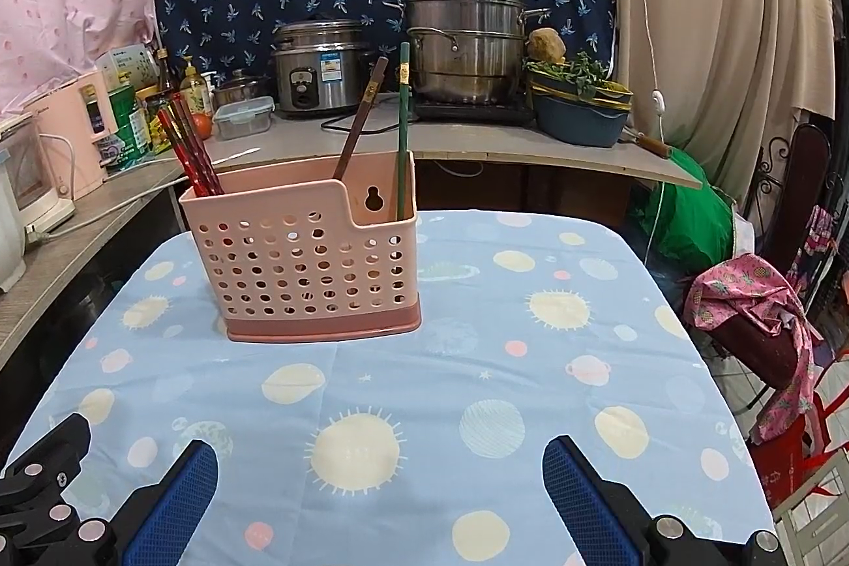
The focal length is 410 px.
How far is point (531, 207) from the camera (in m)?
0.84
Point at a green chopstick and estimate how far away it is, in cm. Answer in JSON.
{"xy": [405, 47], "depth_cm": 26.9}
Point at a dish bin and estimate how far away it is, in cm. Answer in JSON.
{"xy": [304, 253], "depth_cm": 30.4}
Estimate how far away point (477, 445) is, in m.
0.27
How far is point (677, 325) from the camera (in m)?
0.34
